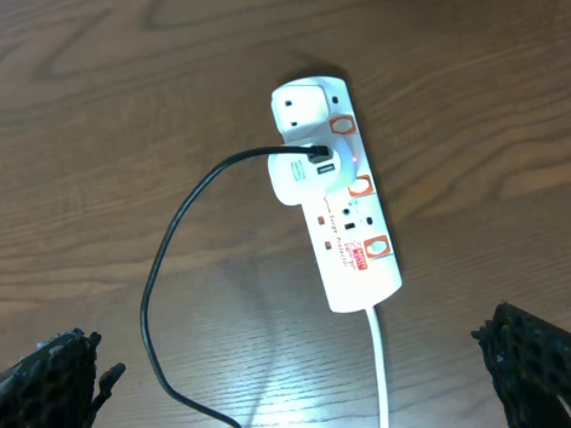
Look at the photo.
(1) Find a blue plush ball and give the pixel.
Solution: There isn't a blue plush ball in this view.
(2) Can you tell me the distance from the gripper's fingers to the socket near [333, 210]? A rough figure will do. Answer in a sentence.
Solution: The gap is 25 centimetres.
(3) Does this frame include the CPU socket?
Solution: nope
